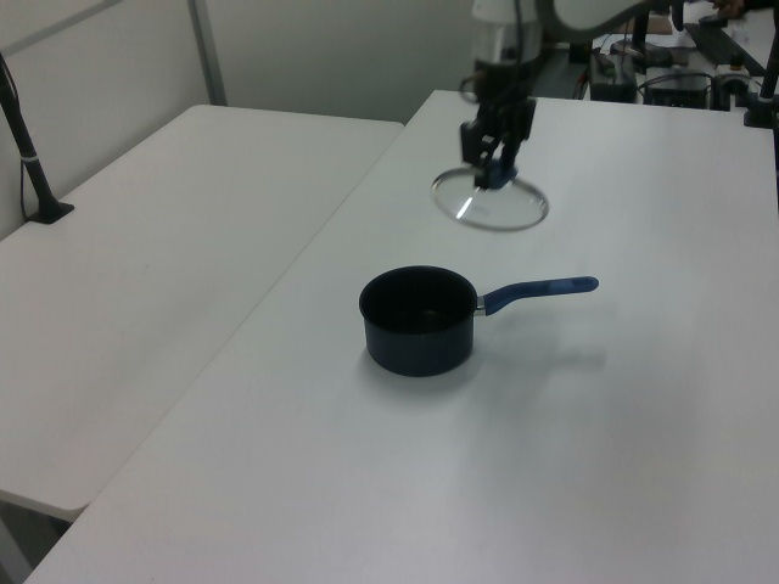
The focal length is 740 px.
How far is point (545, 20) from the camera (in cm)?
80.4
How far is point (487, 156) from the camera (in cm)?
99.1
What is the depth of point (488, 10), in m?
0.88
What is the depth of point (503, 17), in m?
0.88
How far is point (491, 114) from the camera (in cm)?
95.9
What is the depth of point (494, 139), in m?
0.98
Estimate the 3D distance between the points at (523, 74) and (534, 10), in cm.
7.8
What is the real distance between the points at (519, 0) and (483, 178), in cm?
23.7
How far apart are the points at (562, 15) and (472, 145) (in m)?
0.22
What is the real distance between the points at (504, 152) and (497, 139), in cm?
7.4
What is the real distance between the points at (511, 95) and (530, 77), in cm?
3.5
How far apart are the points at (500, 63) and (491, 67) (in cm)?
2.6
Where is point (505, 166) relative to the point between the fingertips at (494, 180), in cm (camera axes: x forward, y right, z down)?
1.1, 1.7, -2.3
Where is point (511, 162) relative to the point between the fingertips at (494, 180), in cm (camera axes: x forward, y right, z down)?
0.0, 2.4, -2.6
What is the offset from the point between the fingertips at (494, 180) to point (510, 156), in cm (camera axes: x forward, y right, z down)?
-0.3, 2.2, -3.4
